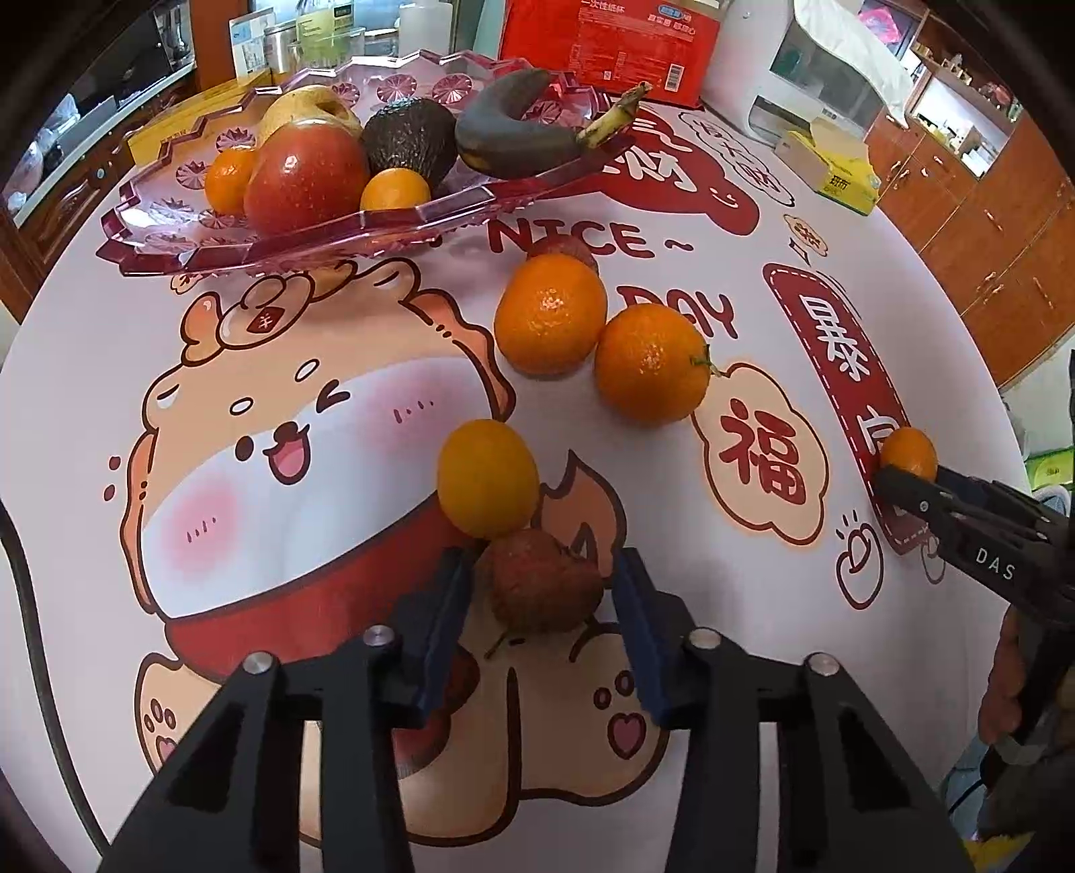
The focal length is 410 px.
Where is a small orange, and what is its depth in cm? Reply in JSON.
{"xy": [554, 304], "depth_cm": 12.9}
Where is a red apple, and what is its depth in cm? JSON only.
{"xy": [311, 171], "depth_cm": 12.3}
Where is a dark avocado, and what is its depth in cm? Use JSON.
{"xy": [412, 131], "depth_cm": 15.3}
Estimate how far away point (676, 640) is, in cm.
7.7
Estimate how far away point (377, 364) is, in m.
0.152
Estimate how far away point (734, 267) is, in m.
0.220
